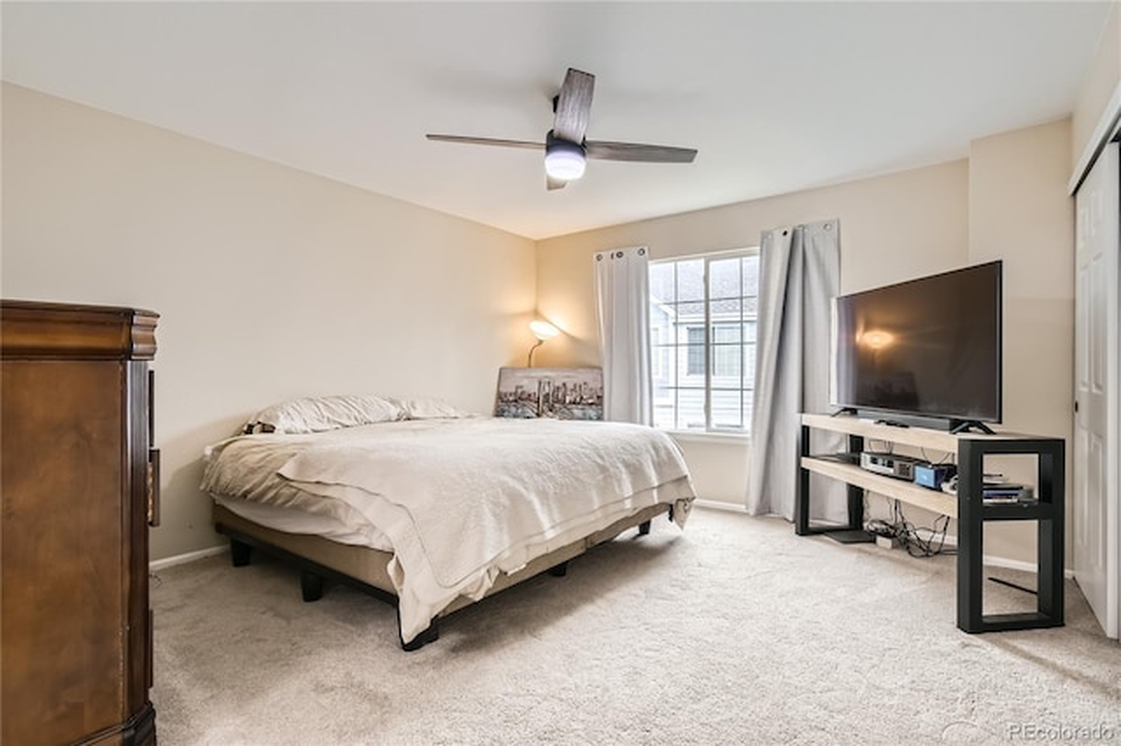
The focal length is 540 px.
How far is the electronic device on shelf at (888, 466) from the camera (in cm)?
288.7
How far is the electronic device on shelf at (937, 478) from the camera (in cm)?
253.5
